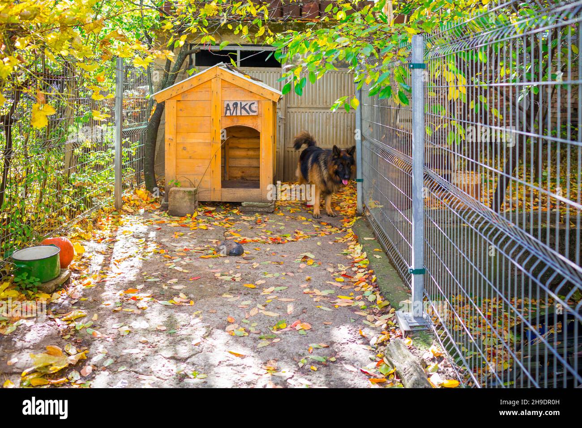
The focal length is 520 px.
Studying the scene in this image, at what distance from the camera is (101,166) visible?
23.6 ft

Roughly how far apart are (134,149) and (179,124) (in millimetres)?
1240

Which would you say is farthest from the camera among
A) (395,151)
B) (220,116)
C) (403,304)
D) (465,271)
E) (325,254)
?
(220,116)

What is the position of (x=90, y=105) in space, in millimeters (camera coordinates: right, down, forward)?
(-2432, -1310, 6340)

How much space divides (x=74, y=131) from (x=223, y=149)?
11.2 feet

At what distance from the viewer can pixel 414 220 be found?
382 centimetres

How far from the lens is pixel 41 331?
3721 mm

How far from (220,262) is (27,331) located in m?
2.22

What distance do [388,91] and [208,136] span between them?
4462 mm

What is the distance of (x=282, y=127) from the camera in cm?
1002

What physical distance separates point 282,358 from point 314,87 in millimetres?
7405

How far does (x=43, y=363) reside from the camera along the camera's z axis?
10.5 ft

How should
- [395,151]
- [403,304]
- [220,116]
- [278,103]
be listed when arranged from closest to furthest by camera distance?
[403,304] < [395,151] < [220,116] < [278,103]

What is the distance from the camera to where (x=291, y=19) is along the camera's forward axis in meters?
9.55

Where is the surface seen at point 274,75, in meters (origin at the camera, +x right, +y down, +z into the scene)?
(-0.31, -2.62, 9.95)

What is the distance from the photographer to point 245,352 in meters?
3.56

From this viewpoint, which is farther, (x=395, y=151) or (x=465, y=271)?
(x=395, y=151)

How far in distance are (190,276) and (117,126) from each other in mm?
3269

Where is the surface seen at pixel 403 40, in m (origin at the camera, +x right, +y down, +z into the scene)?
(0.91, -1.39, 4.21)

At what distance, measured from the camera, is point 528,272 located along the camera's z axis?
6.91 ft

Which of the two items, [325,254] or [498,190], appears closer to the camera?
[498,190]

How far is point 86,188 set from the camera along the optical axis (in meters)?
6.52

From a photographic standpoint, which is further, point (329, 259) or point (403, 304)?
point (329, 259)
